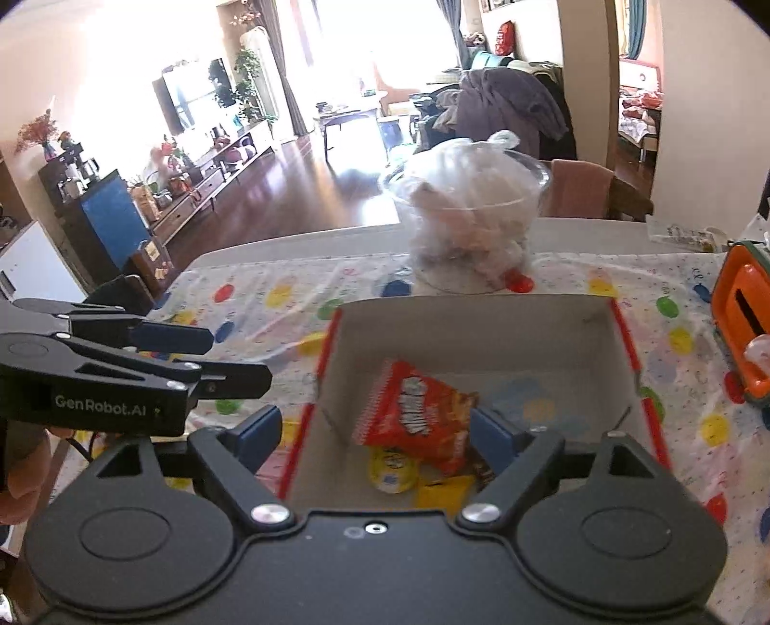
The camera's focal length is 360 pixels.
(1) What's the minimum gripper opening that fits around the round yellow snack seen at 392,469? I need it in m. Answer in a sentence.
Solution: From the image, the width of the round yellow snack seen at 392,469 is estimated at 0.046 m.
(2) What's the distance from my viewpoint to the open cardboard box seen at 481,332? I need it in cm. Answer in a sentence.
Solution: The open cardboard box seen at 481,332 has a depth from the camera of 35.8 cm.
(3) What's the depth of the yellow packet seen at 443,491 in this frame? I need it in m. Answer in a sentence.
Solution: From the lens, the yellow packet seen at 443,491 is about 0.288 m away.
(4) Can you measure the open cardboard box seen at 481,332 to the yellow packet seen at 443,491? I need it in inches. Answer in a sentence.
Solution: The straight-line distance between the open cardboard box seen at 481,332 and the yellow packet seen at 443,491 is 6.4 in.
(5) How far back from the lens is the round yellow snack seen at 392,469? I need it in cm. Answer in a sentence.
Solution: The round yellow snack seen at 392,469 sits 31.8 cm from the camera.
